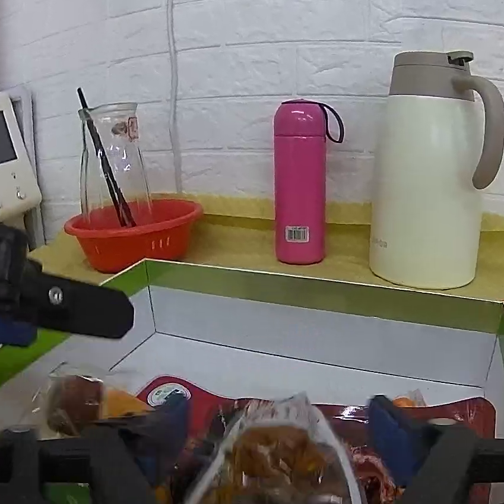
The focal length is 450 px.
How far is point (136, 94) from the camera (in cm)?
59.6
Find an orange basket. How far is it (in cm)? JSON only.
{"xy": [112, 250], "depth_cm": 49.5}
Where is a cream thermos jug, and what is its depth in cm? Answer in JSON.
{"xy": [438, 148], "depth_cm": 41.8}
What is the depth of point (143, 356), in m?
0.342
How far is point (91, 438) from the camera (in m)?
0.083
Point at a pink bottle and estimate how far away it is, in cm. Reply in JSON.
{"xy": [300, 124], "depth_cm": 48.9}
